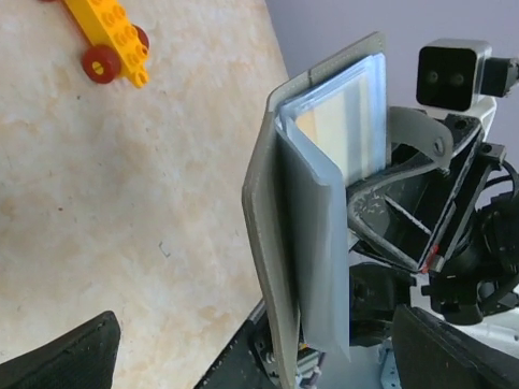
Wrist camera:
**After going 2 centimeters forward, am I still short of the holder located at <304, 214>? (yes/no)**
yes

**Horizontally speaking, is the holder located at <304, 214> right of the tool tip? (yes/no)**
yes

